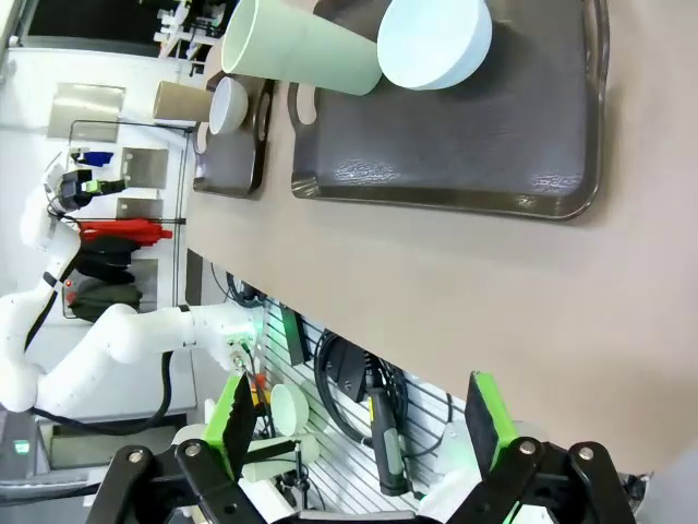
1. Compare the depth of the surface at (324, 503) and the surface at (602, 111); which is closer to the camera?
It's the surface at (602, 111).
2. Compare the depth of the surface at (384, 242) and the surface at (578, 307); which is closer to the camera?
It's the surface at (578, 307).
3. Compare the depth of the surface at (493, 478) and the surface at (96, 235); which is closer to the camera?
It's the surface at (493, 478).
